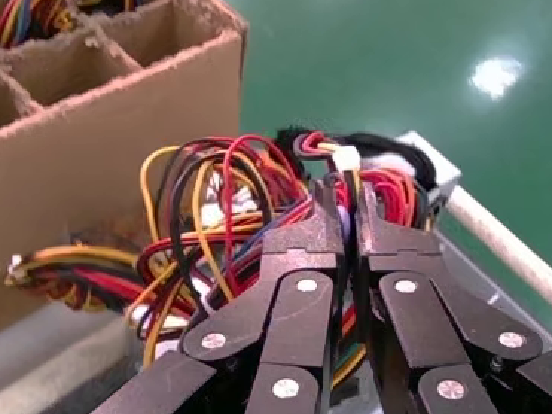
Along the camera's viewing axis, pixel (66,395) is 47.7cm out.
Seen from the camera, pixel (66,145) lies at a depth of 49.9cm.
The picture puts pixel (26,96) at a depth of 51.2cm.
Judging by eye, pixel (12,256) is 52.5cm from the camera.
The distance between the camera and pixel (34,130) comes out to 47.1cm.
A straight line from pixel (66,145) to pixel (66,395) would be 18.5cm long.
